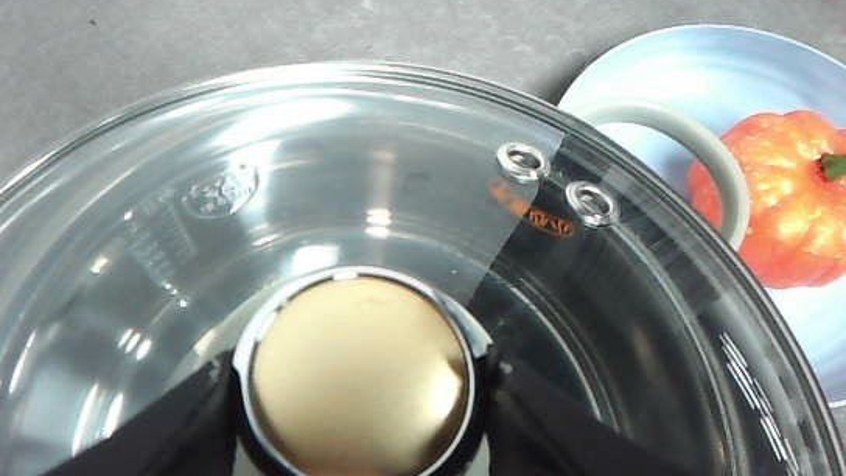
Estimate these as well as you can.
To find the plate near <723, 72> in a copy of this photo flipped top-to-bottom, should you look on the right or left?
right
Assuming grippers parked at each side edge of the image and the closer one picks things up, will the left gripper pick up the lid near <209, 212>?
yes
